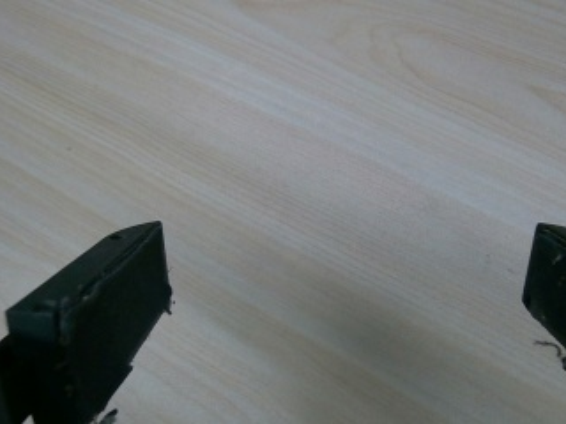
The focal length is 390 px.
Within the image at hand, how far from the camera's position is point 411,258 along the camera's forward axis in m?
0.157

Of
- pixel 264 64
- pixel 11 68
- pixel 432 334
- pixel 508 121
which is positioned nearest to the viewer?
pixel 432 334

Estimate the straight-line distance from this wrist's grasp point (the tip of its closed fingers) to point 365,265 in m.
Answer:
0.052

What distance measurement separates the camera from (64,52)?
0.218 m

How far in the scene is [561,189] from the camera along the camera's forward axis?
0.514 ft

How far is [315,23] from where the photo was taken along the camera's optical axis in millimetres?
202

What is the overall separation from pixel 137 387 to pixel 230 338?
0.042 metres

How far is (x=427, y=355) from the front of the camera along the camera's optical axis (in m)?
0.145

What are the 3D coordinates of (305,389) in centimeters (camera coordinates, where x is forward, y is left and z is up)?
(14.7, -0.9, -6.9)

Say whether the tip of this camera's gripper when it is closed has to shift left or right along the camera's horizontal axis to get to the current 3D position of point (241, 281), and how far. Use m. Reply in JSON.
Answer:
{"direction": "left", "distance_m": 0.034}

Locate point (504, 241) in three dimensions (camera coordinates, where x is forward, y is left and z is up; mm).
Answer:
(154, -93, -12)

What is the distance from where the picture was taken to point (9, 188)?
19.4 centimetres

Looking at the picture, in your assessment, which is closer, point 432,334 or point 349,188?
point 432,334

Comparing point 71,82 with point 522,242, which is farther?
point 71,82

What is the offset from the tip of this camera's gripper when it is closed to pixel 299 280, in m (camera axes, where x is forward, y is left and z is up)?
(0.049, 0.010, -0.020)

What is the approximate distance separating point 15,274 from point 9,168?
55 millimetres

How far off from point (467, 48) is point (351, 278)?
0.129m

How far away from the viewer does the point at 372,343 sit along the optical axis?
0.149 meters

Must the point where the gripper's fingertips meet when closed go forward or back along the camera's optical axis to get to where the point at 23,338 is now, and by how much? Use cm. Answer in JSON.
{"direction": "back", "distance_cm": 5.1}

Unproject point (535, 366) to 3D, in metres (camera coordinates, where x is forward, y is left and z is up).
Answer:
(0.138, -0.096, -0.059)

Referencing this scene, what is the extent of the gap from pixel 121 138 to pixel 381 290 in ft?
0.471

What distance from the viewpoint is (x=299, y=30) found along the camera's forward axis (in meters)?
0.202

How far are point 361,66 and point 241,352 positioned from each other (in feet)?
0.477

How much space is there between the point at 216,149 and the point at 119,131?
0.052 metres

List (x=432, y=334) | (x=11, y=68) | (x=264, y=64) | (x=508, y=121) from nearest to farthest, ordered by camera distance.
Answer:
(x=432, y=334) < (x=508, y=121) < (x=264, y=64) < (x=11, y=68)

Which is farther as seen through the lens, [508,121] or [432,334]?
[508,121]

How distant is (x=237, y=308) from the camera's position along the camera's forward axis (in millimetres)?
161
